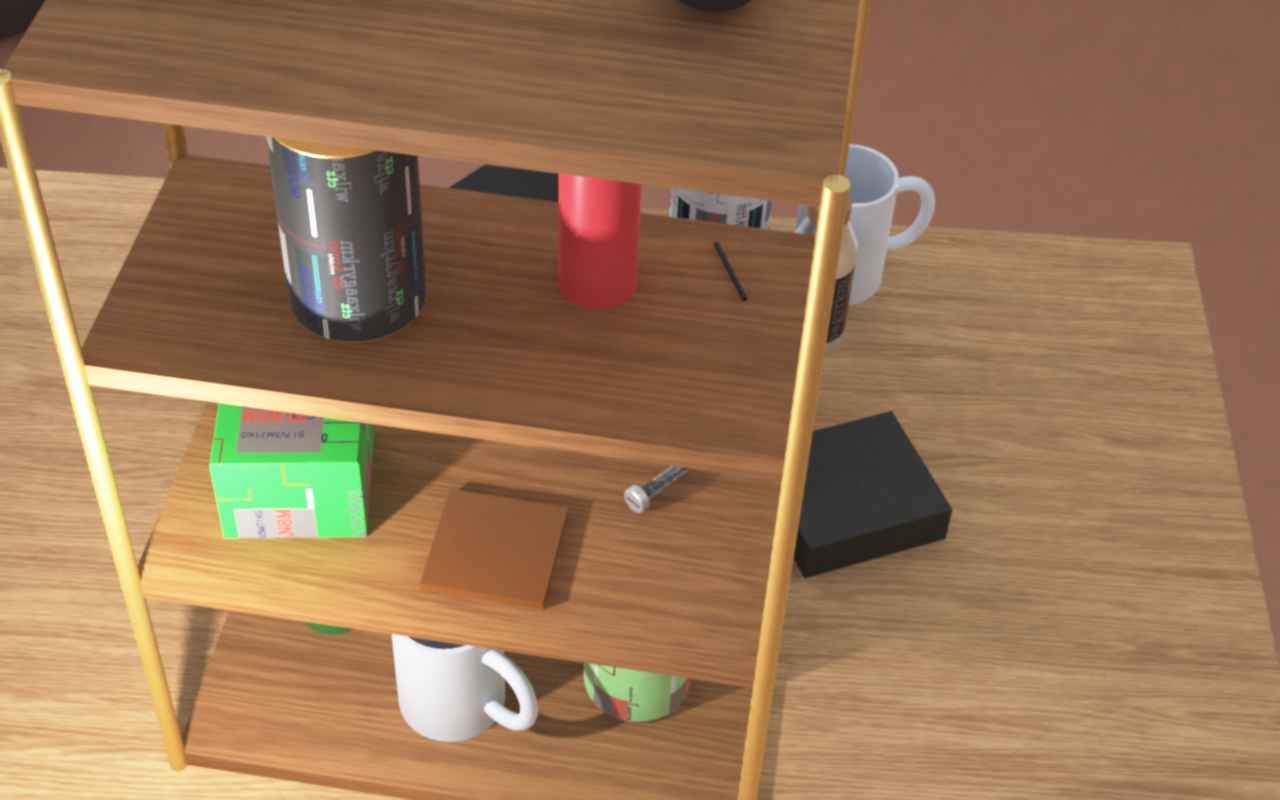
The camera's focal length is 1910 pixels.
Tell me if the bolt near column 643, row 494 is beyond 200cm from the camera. nope
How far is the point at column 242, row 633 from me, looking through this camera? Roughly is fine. 119cm.
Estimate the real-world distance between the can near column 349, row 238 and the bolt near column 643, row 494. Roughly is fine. I'd say 27cm.
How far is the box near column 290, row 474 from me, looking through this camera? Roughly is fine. Roughly 100cm.
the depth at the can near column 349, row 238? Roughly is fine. The can near column 349, row 238 sits about 85cm away.
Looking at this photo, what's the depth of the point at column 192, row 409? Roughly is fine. Around 134cm.
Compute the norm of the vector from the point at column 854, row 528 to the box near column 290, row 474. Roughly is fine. I get 41cm.
